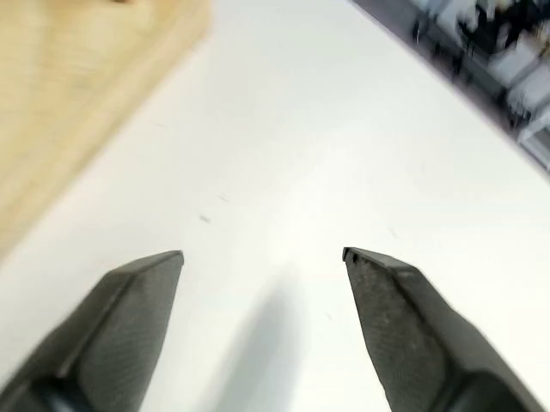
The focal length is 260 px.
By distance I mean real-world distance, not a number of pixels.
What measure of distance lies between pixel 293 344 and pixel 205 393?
39mm

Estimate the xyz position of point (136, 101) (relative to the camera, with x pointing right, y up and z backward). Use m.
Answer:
(-0.074, 0.067, -0.142)

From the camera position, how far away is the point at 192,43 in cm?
17.5

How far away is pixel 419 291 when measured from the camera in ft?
0.21

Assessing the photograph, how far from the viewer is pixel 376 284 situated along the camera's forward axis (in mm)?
77

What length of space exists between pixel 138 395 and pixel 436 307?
0.249ft

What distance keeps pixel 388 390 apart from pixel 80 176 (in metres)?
0.14

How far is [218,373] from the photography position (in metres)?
0.10

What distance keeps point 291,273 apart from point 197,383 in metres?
0.06

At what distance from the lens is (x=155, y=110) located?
14.7cm

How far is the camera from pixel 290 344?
113 millimetres

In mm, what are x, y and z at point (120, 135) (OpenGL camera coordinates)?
(-77, 45, -133)

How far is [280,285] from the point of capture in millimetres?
123

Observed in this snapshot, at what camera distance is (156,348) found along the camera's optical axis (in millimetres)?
78

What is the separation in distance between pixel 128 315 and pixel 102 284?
0.01 m

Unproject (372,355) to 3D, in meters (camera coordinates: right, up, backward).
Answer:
(0.031, -0.040, -0.080)

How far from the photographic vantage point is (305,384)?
0.11 m

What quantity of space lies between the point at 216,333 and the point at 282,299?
32 mm
